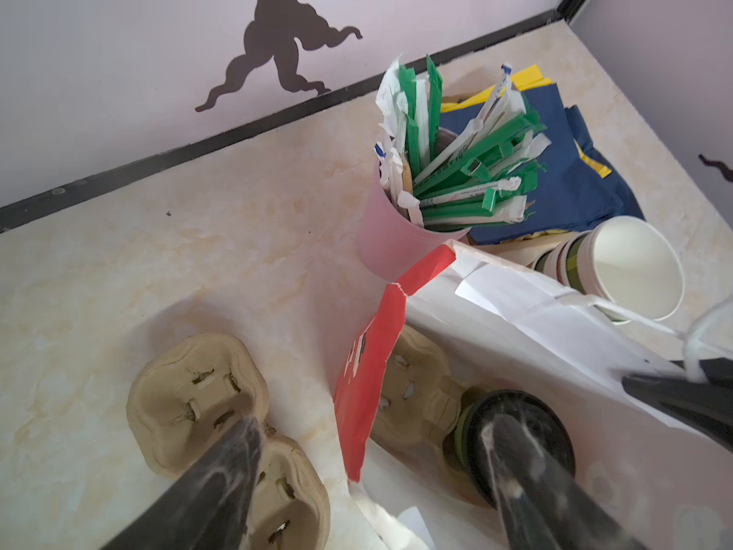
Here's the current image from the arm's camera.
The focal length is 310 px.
### Which is the more faraway one, point 253,97 or point 485,161?
point 253,97

### how far point 253,97 from point 634,105
(in inches)
28.9

### Tell me which of point 146,467 and point 619,229 sits nearer to the lens.
point 619,229

### Which is at a greater distance from the camera, point 218,250 or point 634,105?
point 634,105

### More than 50 inches between the camera and point 685,170? (yes/no)
No

### Can you measure point 619,229 to point 146,467 in inches?
20.2

